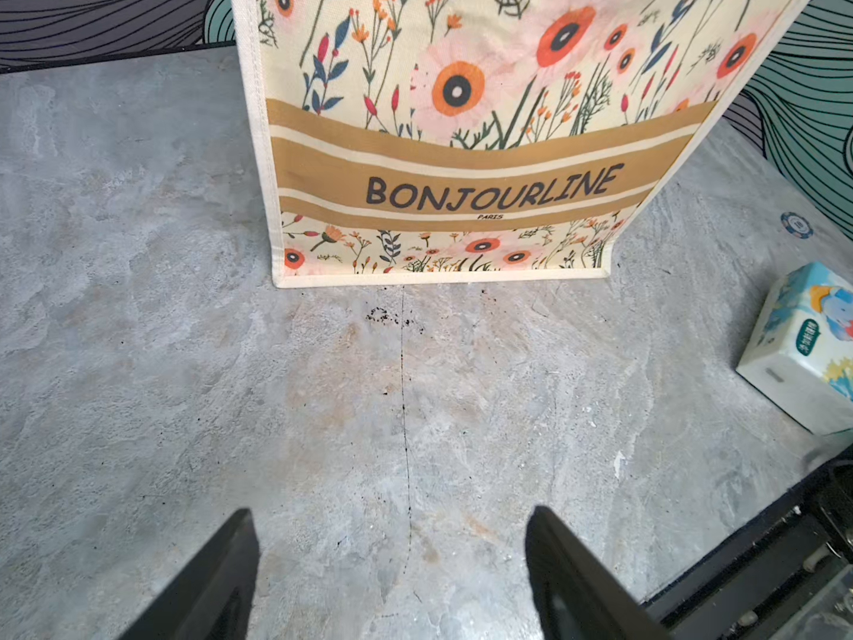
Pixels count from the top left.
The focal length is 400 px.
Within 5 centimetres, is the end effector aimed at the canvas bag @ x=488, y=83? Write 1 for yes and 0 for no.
0
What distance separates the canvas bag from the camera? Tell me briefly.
Its depth is about 24.4 centimetres.
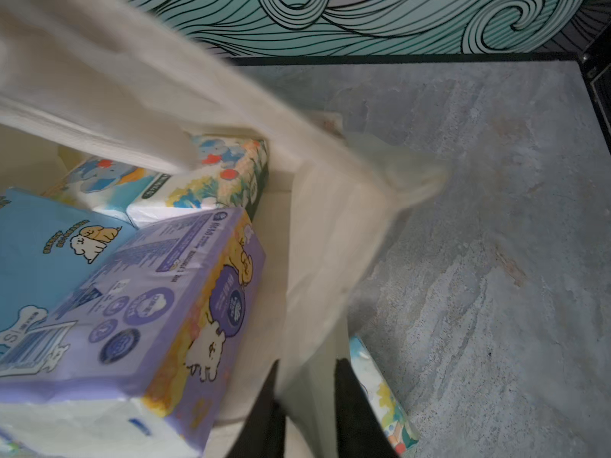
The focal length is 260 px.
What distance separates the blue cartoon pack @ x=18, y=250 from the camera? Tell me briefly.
Its depth is about 14.3 centimetres.
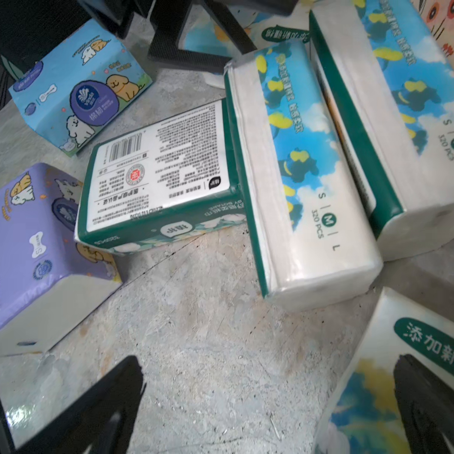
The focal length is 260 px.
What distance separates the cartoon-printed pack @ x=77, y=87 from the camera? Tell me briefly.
Its depth is about 27.5 centimetres.
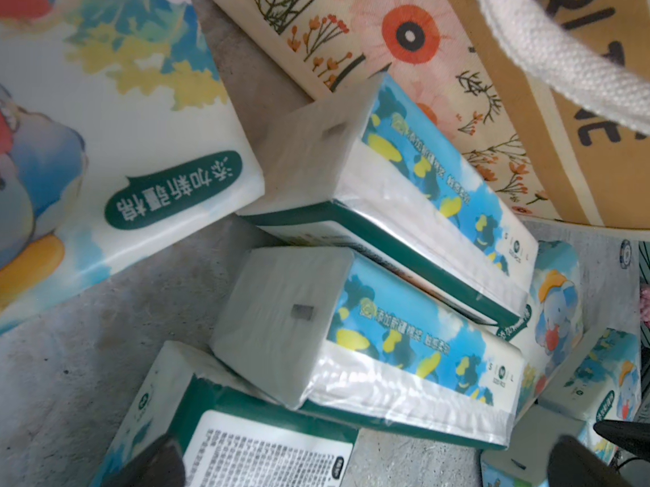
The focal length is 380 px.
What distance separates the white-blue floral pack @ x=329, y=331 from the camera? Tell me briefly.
Its depth is about 13.2 centimetres.
